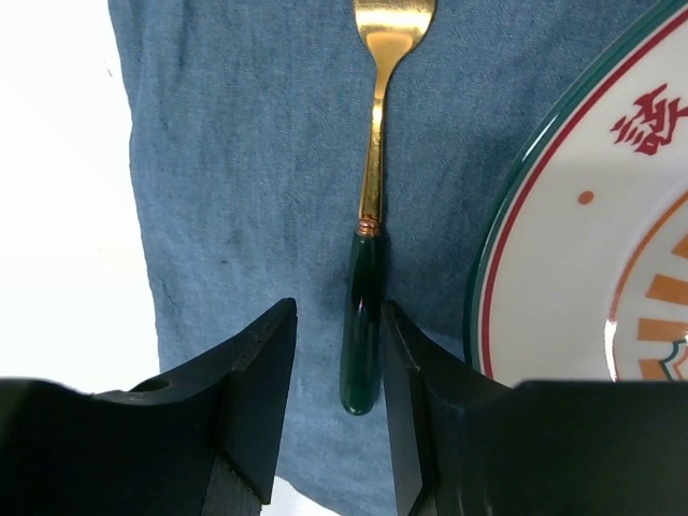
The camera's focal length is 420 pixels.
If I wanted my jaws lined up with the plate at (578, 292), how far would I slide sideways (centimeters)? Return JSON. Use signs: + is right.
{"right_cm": 6.8}
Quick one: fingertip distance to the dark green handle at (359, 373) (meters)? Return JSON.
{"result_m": 0.030}
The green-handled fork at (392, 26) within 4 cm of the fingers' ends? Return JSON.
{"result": false}
